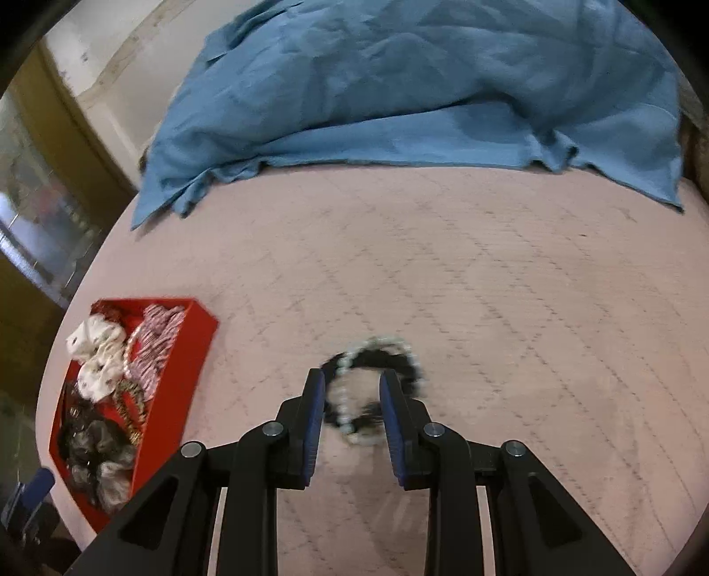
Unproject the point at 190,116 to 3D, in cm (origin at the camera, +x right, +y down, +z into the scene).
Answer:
(-28.2, -33.4, 33.0)

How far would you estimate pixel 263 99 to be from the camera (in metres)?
0.279

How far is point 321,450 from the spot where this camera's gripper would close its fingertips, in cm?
5.1

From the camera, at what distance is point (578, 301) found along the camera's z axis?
0.137 m

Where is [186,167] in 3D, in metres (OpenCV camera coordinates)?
(-0.295, -0.248, 0.378)

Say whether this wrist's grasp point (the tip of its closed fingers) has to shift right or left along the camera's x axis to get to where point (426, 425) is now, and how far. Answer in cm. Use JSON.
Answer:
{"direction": "right", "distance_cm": 2.4}

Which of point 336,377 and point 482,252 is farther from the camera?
point 482,252

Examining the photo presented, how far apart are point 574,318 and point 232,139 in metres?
0.471

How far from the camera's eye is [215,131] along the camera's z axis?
0.321 meters

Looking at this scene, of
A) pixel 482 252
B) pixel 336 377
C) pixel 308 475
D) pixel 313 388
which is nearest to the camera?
pixel 308 475

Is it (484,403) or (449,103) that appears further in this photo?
(449,103)

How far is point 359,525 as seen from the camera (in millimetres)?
110

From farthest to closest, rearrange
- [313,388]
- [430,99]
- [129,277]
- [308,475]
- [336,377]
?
[129,277] > [430,99] > [336,377] > [313,388] > [308,475]

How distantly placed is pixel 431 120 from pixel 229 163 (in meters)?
0.332

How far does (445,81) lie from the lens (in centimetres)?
21.9

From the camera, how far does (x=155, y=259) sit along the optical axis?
0.320 m

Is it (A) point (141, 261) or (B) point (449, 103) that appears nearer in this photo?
(B) point (449, 103)

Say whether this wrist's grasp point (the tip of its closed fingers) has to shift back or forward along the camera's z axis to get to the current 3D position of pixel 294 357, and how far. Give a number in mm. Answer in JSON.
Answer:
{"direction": "forward", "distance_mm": 47}

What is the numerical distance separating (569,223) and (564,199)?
1.47 inches

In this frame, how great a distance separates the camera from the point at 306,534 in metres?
0.111

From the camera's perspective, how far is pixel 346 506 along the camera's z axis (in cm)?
11.8

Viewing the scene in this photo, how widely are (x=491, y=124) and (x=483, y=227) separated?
0.177 meters

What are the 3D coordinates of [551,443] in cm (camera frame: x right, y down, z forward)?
(11.0, 7.5, 10.4)

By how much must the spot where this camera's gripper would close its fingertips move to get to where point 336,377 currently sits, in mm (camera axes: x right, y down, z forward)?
(-9, 6, 27)

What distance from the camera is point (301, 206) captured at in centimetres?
27.3

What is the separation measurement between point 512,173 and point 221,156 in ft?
1.399

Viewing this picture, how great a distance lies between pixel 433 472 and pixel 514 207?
0.728ft
